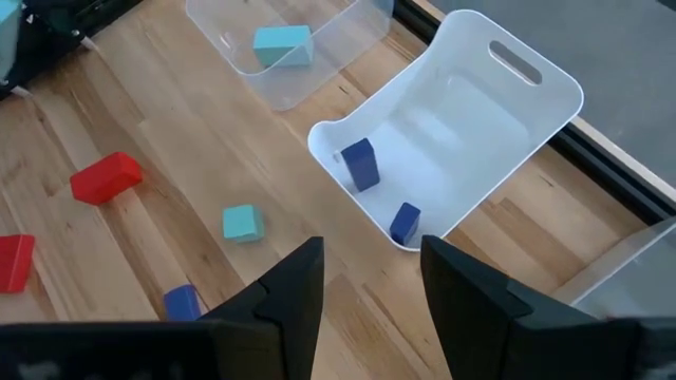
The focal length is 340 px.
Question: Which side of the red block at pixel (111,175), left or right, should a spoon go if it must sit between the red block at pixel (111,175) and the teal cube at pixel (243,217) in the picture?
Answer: Right.

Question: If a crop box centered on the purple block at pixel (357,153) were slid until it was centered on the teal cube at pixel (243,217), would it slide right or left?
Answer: Left.

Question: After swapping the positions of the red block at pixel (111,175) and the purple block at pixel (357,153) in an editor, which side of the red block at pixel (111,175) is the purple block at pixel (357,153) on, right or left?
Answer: Left.

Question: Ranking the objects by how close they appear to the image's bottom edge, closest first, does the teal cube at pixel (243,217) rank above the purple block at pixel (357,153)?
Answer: Yes.

